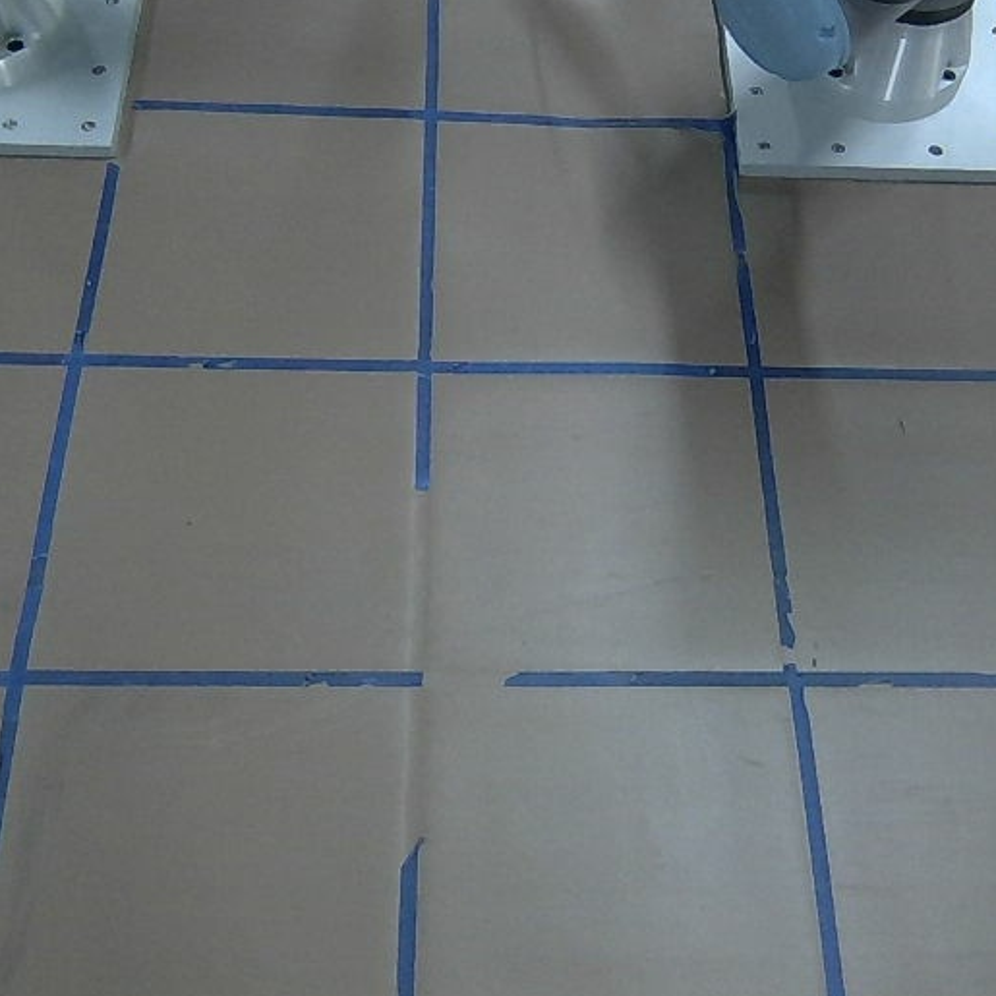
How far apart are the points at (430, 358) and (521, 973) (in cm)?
42.8
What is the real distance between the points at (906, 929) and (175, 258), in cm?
68.6
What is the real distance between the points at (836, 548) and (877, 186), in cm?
33.7
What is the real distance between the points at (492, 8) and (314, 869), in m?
0.735
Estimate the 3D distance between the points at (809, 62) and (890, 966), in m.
0.579
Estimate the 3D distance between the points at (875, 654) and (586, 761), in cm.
20.3
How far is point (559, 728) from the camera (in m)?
0.837
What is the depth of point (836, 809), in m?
0.824
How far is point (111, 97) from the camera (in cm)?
107.1
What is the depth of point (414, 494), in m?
0.915
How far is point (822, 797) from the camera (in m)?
0.826
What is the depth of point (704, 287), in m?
1.022
